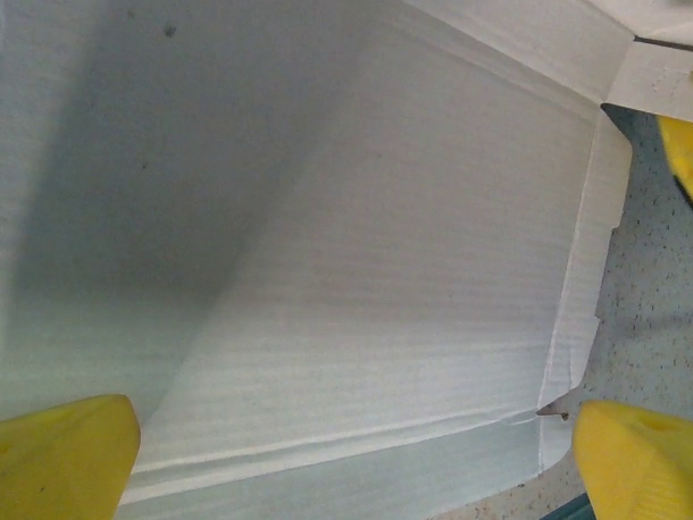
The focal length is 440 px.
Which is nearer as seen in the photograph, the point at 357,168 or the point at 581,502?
the point at 357,168

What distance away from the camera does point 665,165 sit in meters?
0.244

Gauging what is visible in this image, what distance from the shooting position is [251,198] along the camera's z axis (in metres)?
0.107

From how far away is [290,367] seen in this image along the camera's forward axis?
118 millimetres

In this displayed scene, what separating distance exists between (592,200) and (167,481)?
19.9 cm

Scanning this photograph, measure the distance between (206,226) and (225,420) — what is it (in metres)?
0.048

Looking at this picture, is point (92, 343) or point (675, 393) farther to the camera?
point (675, 393)

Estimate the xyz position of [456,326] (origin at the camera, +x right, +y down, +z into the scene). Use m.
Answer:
(0.038, 0.023, 0.155)

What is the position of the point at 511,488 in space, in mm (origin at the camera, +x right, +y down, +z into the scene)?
(71, 98, 188)

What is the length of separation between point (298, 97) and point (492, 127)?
0.255 ft

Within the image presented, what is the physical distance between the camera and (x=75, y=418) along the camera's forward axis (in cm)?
7.8

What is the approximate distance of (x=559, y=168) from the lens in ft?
0.598

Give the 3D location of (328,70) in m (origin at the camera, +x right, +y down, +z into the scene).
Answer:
(-0.005, -0.049, 0.115)

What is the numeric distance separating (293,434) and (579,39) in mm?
176

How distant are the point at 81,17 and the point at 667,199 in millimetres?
289

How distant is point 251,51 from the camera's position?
0.337 ft

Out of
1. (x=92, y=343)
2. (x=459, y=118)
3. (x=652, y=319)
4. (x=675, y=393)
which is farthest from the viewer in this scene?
(x=675, y=393)

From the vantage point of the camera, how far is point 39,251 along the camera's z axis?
0.275ft

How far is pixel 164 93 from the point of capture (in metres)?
0.093

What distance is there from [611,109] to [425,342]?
149 millimetres

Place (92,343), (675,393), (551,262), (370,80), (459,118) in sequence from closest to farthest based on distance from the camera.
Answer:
(92,343)
(370,80)
(459,118)
(551,262)
(675,393)

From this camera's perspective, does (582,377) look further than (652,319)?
No

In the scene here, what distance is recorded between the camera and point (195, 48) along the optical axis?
96 mm
